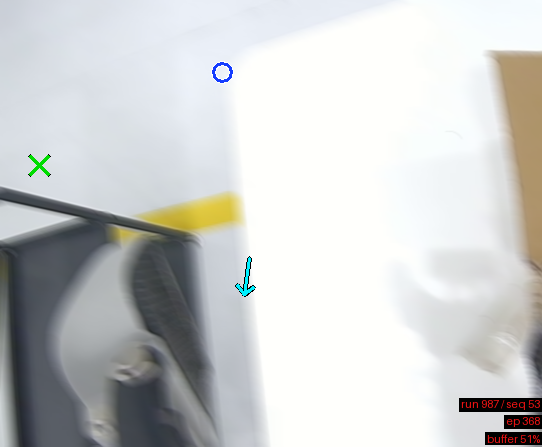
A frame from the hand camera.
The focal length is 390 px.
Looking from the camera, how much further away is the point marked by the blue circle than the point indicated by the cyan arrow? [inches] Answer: about 7.4 inches
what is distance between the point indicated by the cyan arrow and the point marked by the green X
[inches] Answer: about 40.9 inches
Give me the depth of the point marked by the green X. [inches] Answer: about 65.9 inches
